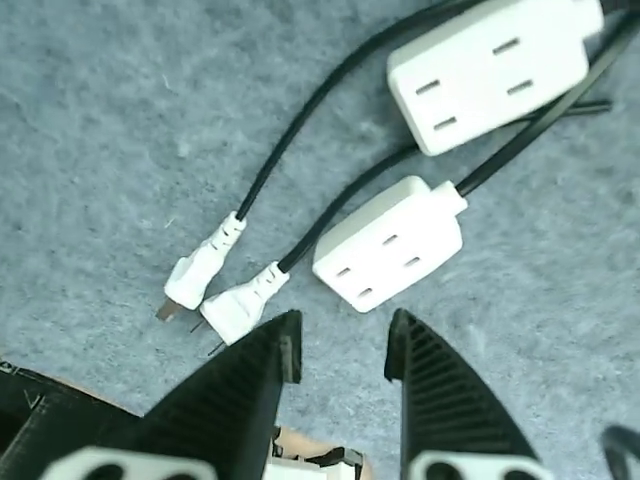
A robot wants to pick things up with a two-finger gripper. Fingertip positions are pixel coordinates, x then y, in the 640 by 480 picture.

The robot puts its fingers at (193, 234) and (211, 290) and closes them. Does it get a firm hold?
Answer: No

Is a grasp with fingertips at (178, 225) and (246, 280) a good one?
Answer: Yes

